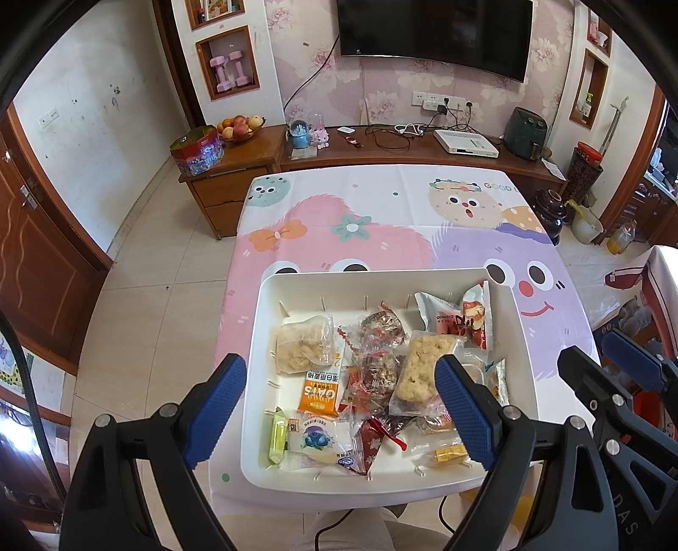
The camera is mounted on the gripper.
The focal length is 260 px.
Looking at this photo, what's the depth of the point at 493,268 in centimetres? About 39.4 centimetres
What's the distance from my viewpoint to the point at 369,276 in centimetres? About 30.6 centimetres
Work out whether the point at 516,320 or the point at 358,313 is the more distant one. The point at 358,313
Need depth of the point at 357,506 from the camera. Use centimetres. About 23.3 centimetres
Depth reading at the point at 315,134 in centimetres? About 118.6 centimetres
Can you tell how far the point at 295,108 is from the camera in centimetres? About 122.2 centimetres
